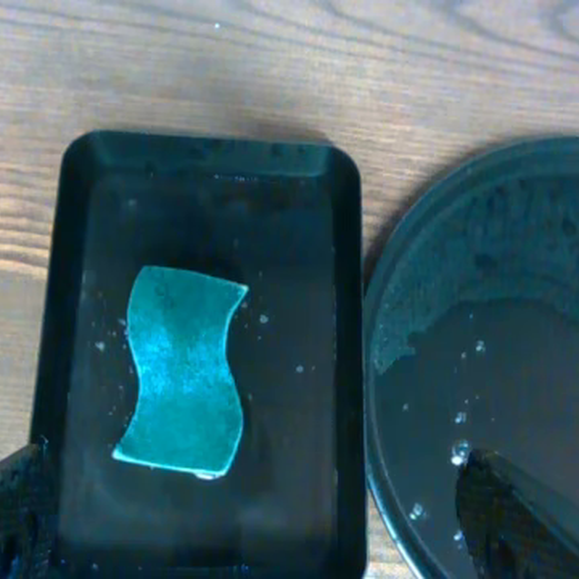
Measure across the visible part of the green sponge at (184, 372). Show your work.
Actual size ~ 11.3 cm
Endpoints: (175, 469), (194, 272)
Size in pixels = sqrt((194 - 175)**2 + (469 - 272)**2) = 198 px
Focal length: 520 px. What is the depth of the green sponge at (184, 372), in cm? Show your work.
Depth = focal length * actual size / size in pixels = 520 * 11.3 / 198 = 29.7 cm
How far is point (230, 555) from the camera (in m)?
0.311
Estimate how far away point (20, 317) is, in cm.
33.5
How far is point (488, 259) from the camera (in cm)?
36.7
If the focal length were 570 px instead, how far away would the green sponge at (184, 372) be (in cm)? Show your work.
Depth = focal length * actual size / size in pixels = 570 * 11.3 / 198 = 32.5 cm
